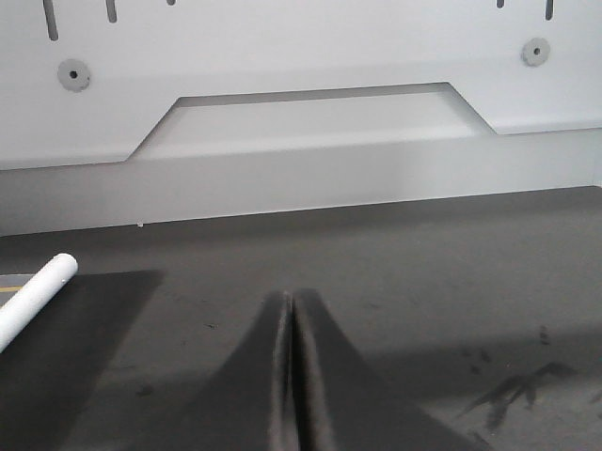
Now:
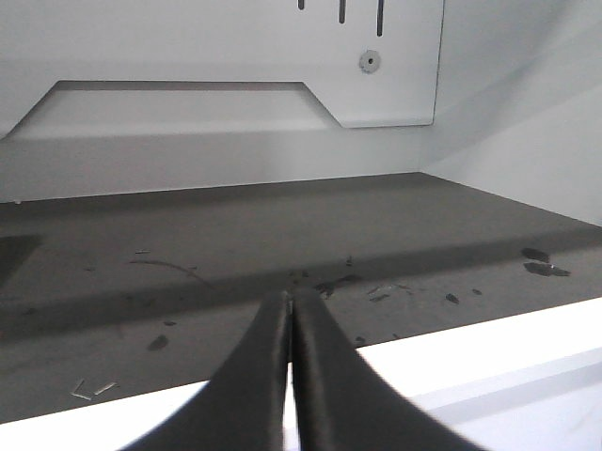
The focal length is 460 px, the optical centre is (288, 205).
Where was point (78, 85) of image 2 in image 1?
[199, 100]
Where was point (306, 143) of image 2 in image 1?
[449, 154]
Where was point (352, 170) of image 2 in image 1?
[506, 185]
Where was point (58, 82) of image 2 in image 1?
[179, 99]
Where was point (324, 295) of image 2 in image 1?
[523, 400]
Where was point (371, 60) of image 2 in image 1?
[537, 50]
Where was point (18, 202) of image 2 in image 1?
[140, 225]
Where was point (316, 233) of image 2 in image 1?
[482, 282]
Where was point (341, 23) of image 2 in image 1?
[500, 7]
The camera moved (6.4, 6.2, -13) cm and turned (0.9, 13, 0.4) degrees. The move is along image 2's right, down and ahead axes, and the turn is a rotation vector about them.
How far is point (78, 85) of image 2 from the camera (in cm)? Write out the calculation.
In image 1: (199, 100)
Lens distortion: small
Without the rotation = (199, 100) rotated by (-0.9, -13, -0.4) degrees = (83, 101)
Shift in y = 101 − 85 = 16 px
Pixels from centre = 101 − 205 = -104 px
Depth = (focal length × move down − pixels from centre × move ahead) ÷ shift = (460 × 6.2 − (-104) × (-13)) ÷ 16 = (2852 − 1352) ÷ 16 = 1500 ÷ 16 = 93.8 cm
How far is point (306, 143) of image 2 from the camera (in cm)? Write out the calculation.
In image 1: (449, 154)
Lens distortion: small
Without the rotation = (449, 154) rotated by (-0.9, -13, -0.4) degrees = (338, 163)
Shift in x = 338 − 306 = 32 px
Pixels from centre = 338 − 288 = 50 px
Depth = (focal length × move right − pixels from centre × move ahead) ÷ shift = (460 × 6.4 − 50 × (-13)) ÷ 32 = (2944 − (-650)) ÷ 32 = 3594 ÷ 32 = 112.3 cm
